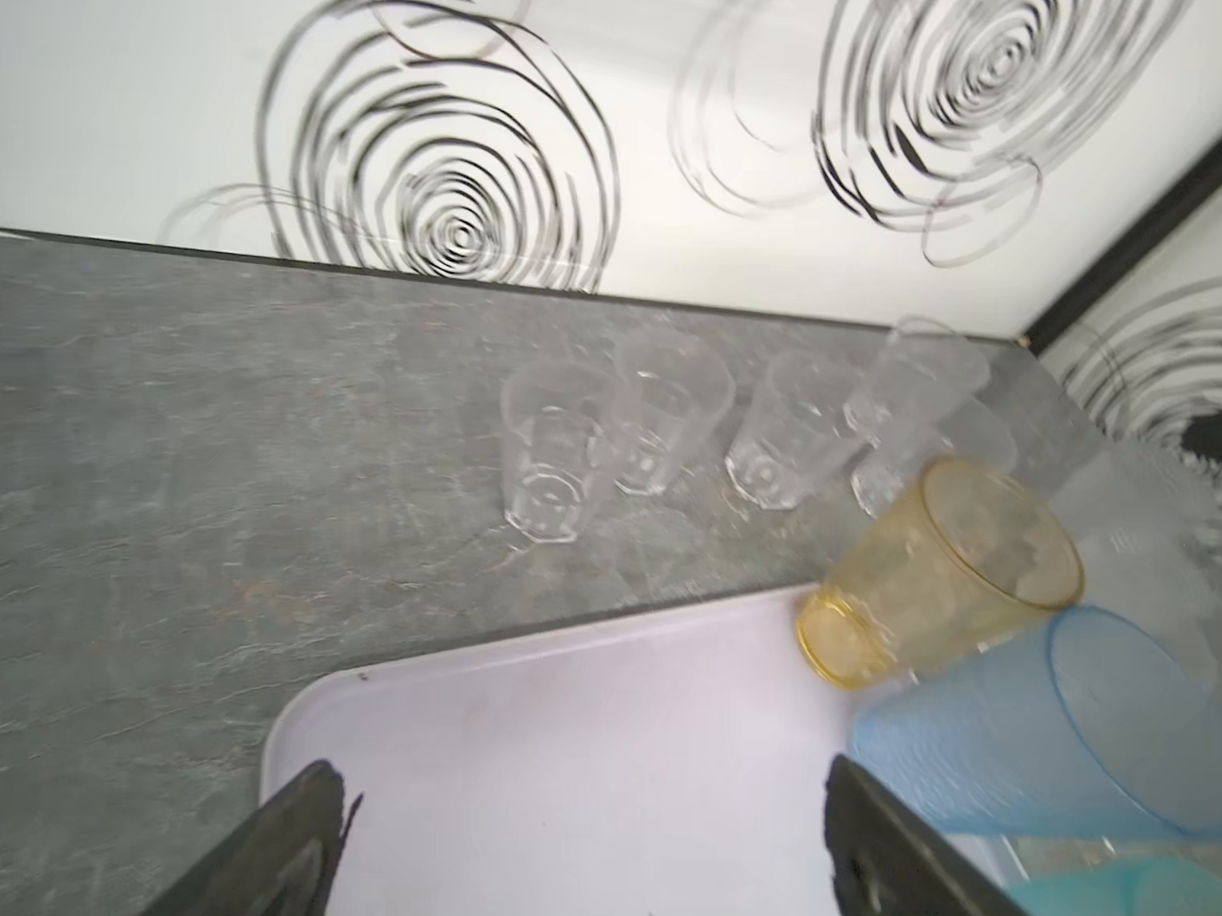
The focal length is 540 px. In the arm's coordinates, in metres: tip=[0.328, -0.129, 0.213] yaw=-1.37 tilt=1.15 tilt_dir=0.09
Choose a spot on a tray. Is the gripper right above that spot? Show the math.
Tray: pixel (587, 774)
Going straight down, the gripper lands at: (476, 882)
Error right in the picture ≈ 0.053 m
Error up in the picture ≈ 0.044 m
Picture right, in the arm's axes = (cos(yaw), sin(yaw)) = (cos(-1.37), sin(-1.37)) = (0.199, -0.980)
Picture up, in the arm's axes = (-sin(yaw), cos(yaw)) = (0.980, 0.199)
Move = error right × picture right + error up × picture up = 0.053 × (0.199, -0.980) + 0.044 × (0.980, 0.199) = (0.054, -0.043) m
Goal = tip + move = (0.328, -0.129) + (0.054, -0.043) = (0.382, -0.172) m
Length of the move = √(0.054² + (-0.043)²) = 0.069 m
Lined up (within 0.02 m)? 0.069 ≥ 0.02, so no
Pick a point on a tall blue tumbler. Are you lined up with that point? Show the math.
Tall blue tumbler: pixel (1065, 734)
Going straight down, the gripper lands at: (476, 882)
Error right in the picture ≈ 0.204 m
Error up in the picture ≈ 0.035 m
Picture right, in the arm's axes = (cos(yaw), sin(yaw)) = (cos(-1.37), sin(-1.37)) = (0.199, -0.980)
Picture up, in the arm's axes = (-sin(yaw), cos(yaw)) = (0.980, 0.199)
Move = error right × picture right + error up × picture up = 0.204 × (0.199, -0.980) + 0.035 × (0.980, 0.199) = (0.075, -0.193) m
Goal = tip + move = (0.328, -0.129) + (0.075, -0.193) = (0.403, -0.322) m
Length of the move = √(0.075² + (-0.193)²) = 0.207 m
Lined up (within 0.02 m)? 0.207 ≥ 0.02, so no
